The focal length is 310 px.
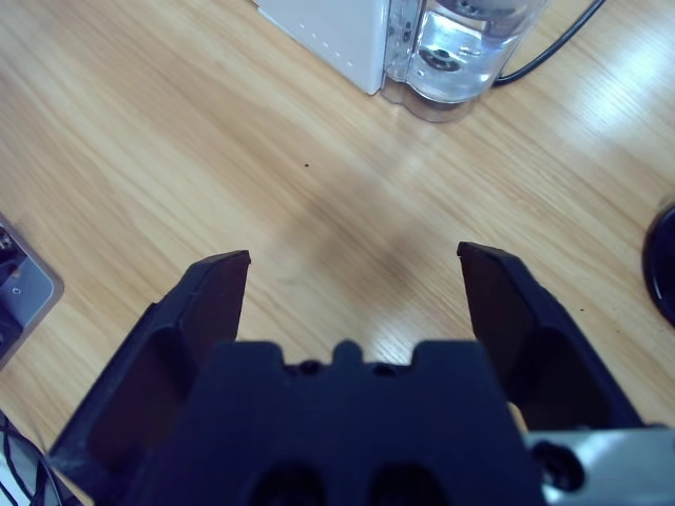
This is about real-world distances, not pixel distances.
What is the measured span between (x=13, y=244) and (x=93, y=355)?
0.345ft

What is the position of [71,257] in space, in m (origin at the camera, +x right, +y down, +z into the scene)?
(-0.216, -0.008, 0.243)

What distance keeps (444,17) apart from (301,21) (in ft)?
0.403

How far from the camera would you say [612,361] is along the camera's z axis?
0.728ft

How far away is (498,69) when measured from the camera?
20.3cm

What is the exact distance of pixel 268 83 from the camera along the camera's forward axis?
25.2 centimetres

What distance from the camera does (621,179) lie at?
235 millimetres

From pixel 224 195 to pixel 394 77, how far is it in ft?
0.504

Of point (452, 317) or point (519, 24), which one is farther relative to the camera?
point (452, 317)

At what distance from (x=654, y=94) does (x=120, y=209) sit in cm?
43.5

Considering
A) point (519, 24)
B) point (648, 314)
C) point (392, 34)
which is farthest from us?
point (648, 314)

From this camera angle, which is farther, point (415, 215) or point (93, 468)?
point (415, 215)

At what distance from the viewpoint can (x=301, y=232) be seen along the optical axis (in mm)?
239

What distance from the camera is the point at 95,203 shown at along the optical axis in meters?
0.247

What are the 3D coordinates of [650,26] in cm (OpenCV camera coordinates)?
(25.6, -20.4, 24.5)

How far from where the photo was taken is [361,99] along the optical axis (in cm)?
24.8

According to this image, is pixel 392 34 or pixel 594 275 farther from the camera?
pixel 594 275

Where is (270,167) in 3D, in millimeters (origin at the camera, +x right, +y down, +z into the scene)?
(-59, -79, 245)

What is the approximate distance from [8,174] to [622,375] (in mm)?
508

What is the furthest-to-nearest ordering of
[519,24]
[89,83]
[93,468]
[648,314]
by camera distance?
[89,83], [648,314], [519,24], [93,468]

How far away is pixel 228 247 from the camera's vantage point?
0.787ft

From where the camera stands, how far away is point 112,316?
237 mm

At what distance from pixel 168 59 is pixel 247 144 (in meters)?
0.104
